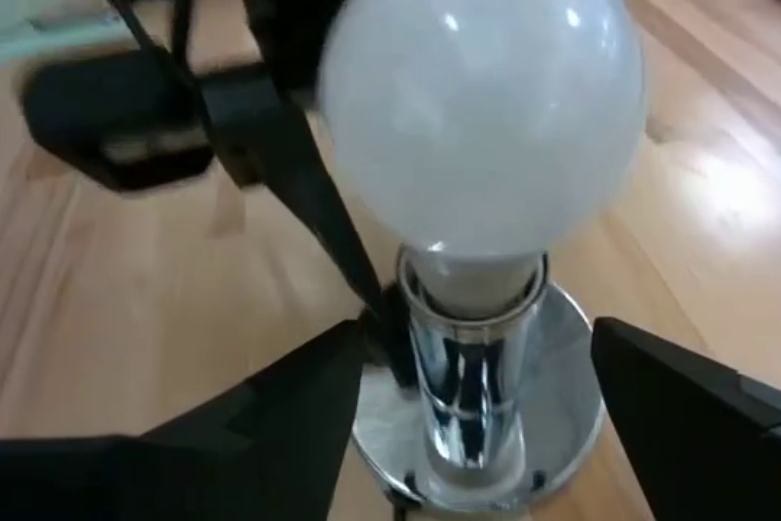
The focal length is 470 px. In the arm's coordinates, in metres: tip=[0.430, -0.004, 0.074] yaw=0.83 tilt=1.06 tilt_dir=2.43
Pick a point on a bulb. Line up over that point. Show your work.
Bulb: pixel (483, 100)
Going straight down, the gripper lands at: (488, 336)
Gap right in the picture ≈ -0.001 m
Gap up in the picture ≈ 0.010 m
Picture right, in the arm's axes = (cos(yaw), sin(yaw)) = (cos(0.83), sin(0.83)) = (0.675, 0.738)
Picture up, in the arm's axes = (-sin(yaw), cos(yaw)) = (-0.738, 0.675)
Move = gap right * picture right + gap up * picture up = -0.001 * (0.675, 0.738) + 0.010 * (-0.738, 0.675) = (-0.008, 0.006) m
Target = tip + move = (0.430, -0.004) + (-0.008, 0.006) = (0.422, 0.002) m
Distance to move = sqrt((-0.008)^2 + 0.006^2) = 0.010 m
Lined up before the move (within 0.02 m)? 0.010 < 0.02, so yes
